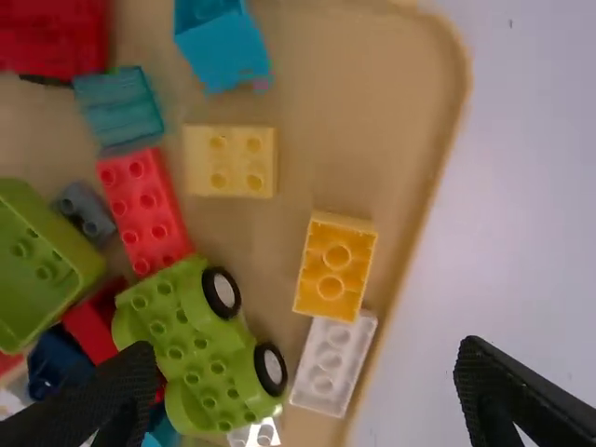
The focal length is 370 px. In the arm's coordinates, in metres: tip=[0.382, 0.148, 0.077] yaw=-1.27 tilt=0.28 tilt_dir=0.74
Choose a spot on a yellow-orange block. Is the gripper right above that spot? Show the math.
Yellow-orange block: pixel (335, 264)
Spot straight below the gripper: (327, 266)
Gap right in the picture: about 0.004 m
Gap up in the picture: about 0.001 m
Picture right, in the arm's axes = (cos(yaw), sin(yaw)) = (cos(-1.27), sin(-1.27)) = (0.296, -0.955)
Picture up, in the arm's axes = (-sin(yaw), cos(yaw)) = (0.955, 0.296)
Move = gap right * picture right + gap up * picture up = 0.004 * (0.296, -0.955) + 0.001 * (0.955, 0.296) = (0.002, -0.004) m
New position = tip + move = (0.382, 0.148) + (0.002, -0.004) = (0.384, 0.144) m
Distance to move = sqrt(0.002^2 + (-0.004)^2) = 0.004 m
Lined up (within 0.02 m)? 0.004 < 0.02, so yes
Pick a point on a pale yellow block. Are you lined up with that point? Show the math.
Pale yellow block: pixel (229, 162)
Spot straight below the gripper: (327, 266)
Gap right in the picture: about -0.045 m
Gap up in the picture: about 0.048 m
Picture right, in the arm's axes = (cos(yaw), sin(yaw)) = (cos(-1.27), sin(-1.27)) = (0.296, -0.955)
Picture up, in the arm's axes = (-sin(yaw), cos(yaw)) = (0.955, 0.296)
Move = gap right * picture right + gap up * picture up = -0.045 * (0.296, -0.955) + 0.048 * (0.955, 0.296) = (0.033, 0.057) m
New position = tip + move = (0.382, 0.148) + (0.033, 0.057) = (0.415, 0.205) m
Distance to move = sqrt(0.033^2 + 0.057^2) = 0.066 m
Lined up (within 0.02 m)? 0.066 >= 0.02, so no
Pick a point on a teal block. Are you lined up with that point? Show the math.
Teal block: pixel (119, 106)
Spot straight below the gripper: (327, 266)
Gap right in the picture: about -0.095 m
Gap up in the picture: about 0.074 m
Picture right, in the arm's axes = (cos(yaw), sin(yaw)) = (cos(-1.27), sin(-1.27)) = (0.296, -0.955)
Picture up, in the arm's axes = (-sin(yaw), cos(yaw)) = (0.955, 0.296)
Move = gap right * picture right + gap up * picture up = -0.095 * (0.296, -0.955) + 0.074 * (0.955, 0.296) = (0.043, 0.113) m
New position = tip + move = (0.382, 0.148) + (0.043, 0.113) = (0.425, 0.261) m
Distance to move = sqrt(0.043^2 + 0.113^2) = 0.121 m
Lined up (within 0.02 m)? 0.121 >= 0.02, so no
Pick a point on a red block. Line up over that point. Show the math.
Red block: pixel (144, 209)
Spot straight below the gripper: (327, 266)
Gap right in the picture: about -0.092 m
Gap up in the picture: about 0.024 m
Picture right, in the arm's axes = (cos(yaw), sin(yaw)) = (cos(-1.27), sin(-1.27)) = (0.296, -0.955)
Picture up, in the arm's axes = (-sin(yaw), cos(yaw)) = (0.955, 0.296)
Move = gap right * picture right + gap up * picture up = -0.092 * (0.296, -0.955) + 0.024 * (0.955, 0.296) = (-0.004, 0.095) m
New position = tip + move = (0.382, 0.148) + (-0.004, 0.095) = (0.378, 0.243) m
Distance to move = sqrt((-0.004)^2 + 0.095^2) = 0.095 m
Lined up before moving (within 0.02 m)? 0.095 >= 0.02, so no
